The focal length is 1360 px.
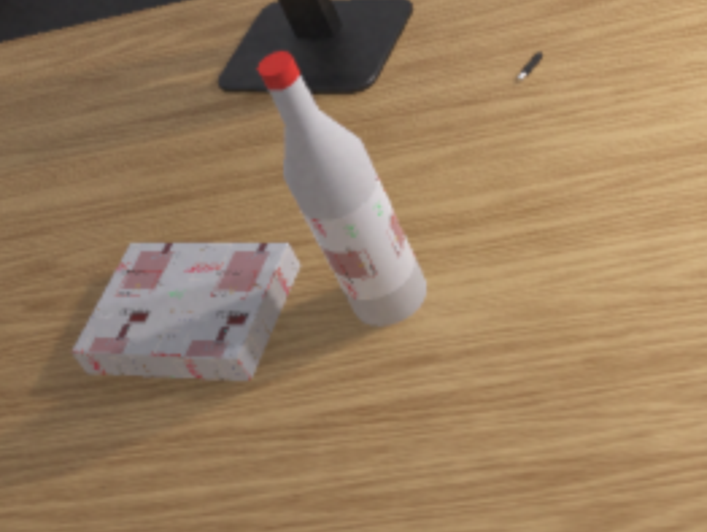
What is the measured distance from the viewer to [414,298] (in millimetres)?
1301

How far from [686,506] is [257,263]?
0.51 metres

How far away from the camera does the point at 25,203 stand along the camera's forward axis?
5.406ft

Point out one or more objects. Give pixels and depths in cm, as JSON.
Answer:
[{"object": "box", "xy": [187, 311], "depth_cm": 136.6}]

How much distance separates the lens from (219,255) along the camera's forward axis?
140.7cm

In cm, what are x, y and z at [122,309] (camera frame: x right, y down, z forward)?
(-23.4, 4.3, 140.2)

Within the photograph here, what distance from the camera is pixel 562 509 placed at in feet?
3.62

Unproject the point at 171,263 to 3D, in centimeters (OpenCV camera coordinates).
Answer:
(-18.8, -0.3, 142.4)

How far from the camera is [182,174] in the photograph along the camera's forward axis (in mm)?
1582

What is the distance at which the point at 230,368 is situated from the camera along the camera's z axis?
1.31 meters

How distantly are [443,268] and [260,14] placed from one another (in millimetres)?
556

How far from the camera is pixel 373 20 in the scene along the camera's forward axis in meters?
1.64

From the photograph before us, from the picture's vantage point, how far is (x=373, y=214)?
122.1 cm

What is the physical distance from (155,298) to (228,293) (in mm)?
83
